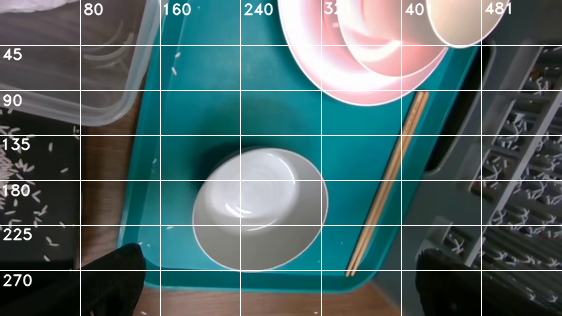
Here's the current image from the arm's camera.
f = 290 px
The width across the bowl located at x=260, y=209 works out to 12 centimeters.
